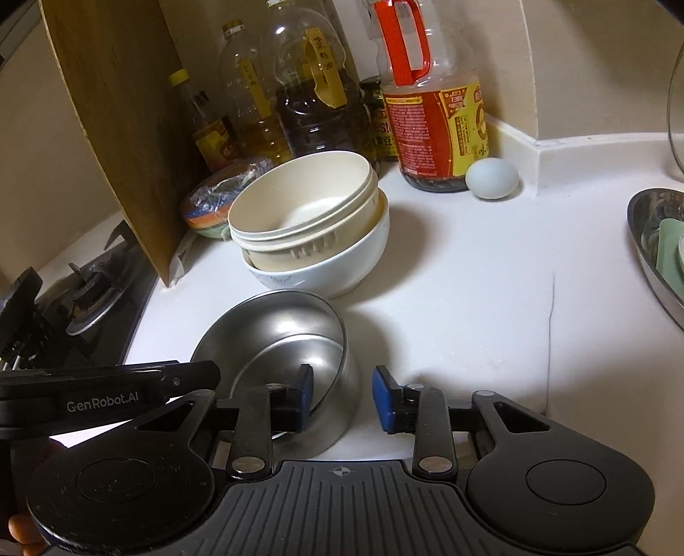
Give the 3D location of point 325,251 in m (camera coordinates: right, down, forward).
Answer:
(-0.010, -0.028, 0.202)

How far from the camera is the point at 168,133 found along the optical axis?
393 mm

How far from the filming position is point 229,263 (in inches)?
14.48

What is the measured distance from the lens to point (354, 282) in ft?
0.770

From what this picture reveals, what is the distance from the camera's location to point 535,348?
0.182m

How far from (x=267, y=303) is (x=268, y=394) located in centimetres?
13.8

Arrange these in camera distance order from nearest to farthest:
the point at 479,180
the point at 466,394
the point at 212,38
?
the point at 466,394, the point at 479,180, the point at 212,38

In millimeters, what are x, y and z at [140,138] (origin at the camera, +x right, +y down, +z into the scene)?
(-264, -207, 323)

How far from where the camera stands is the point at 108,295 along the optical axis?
40.1 cm

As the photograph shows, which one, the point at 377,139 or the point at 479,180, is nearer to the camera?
the point at 479,180

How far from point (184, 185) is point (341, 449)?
0.453 metres

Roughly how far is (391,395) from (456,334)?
0.422ft

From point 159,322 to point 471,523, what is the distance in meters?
0.375

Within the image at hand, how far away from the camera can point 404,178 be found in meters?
0.363

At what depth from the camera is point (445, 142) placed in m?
0.285

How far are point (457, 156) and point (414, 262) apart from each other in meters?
0.132

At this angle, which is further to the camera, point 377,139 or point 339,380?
point 377,139

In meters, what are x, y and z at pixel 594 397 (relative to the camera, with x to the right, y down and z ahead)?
(0.157, 0.063, 0.143)

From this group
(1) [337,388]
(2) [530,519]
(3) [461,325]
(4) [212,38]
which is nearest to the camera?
(2) [530,519]

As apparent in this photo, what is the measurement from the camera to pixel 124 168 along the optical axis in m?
0.291

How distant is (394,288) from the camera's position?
258 mm

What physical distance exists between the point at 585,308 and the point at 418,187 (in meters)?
0.232

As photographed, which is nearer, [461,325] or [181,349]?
[461,325]
